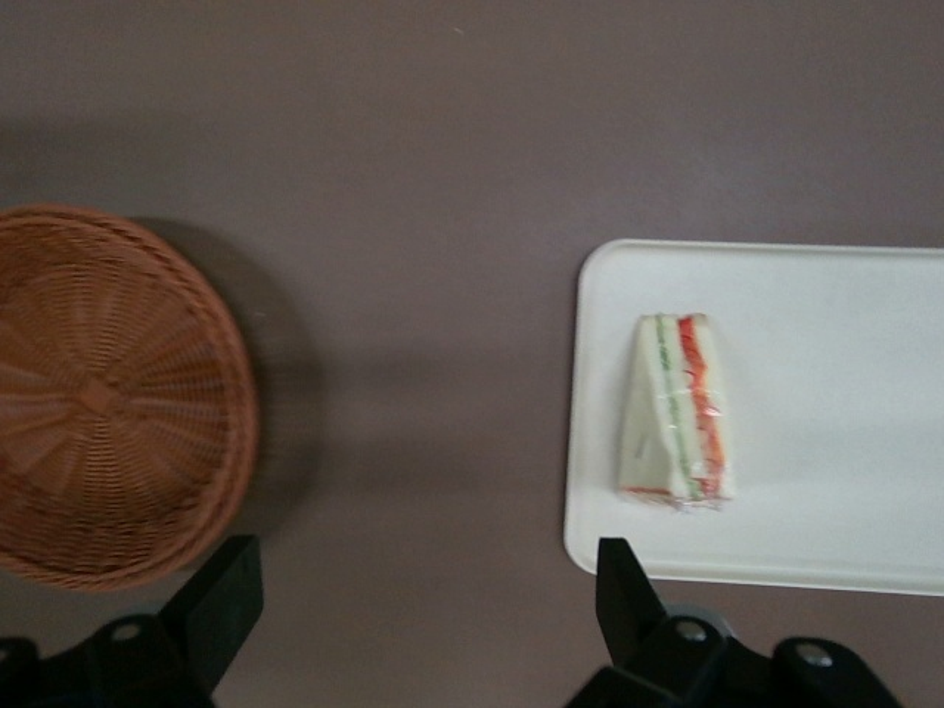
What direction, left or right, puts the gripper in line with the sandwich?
right
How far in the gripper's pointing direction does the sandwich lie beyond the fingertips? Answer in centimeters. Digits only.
25.6
